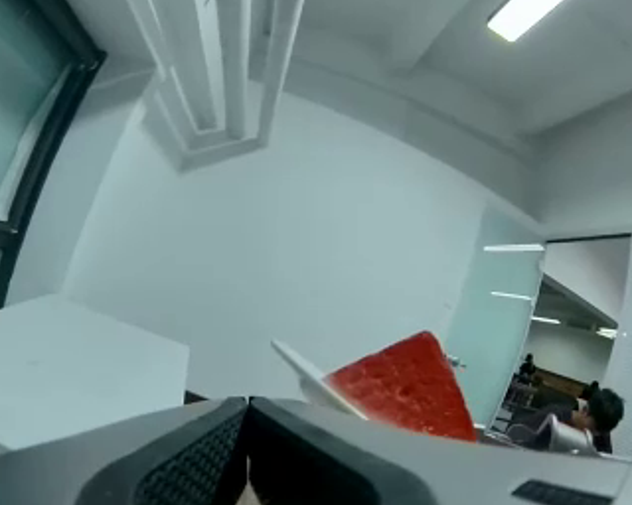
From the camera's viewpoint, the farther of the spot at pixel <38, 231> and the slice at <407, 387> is the spot at pixel <38, 231>.
